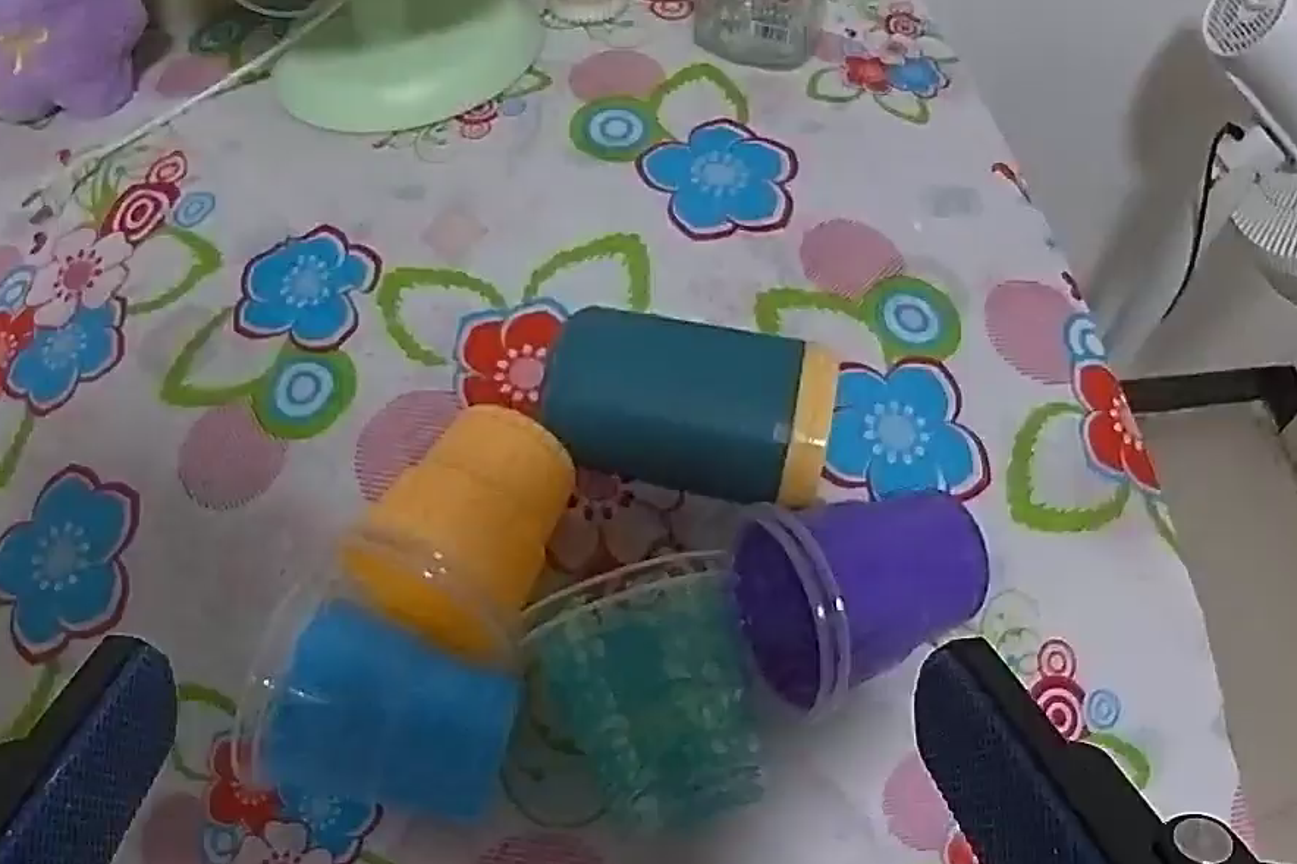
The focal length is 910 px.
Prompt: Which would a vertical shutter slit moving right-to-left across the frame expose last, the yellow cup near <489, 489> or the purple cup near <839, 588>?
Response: the yellow cup

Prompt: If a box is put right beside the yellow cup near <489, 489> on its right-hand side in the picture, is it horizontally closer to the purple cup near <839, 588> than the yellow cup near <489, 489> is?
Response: yes

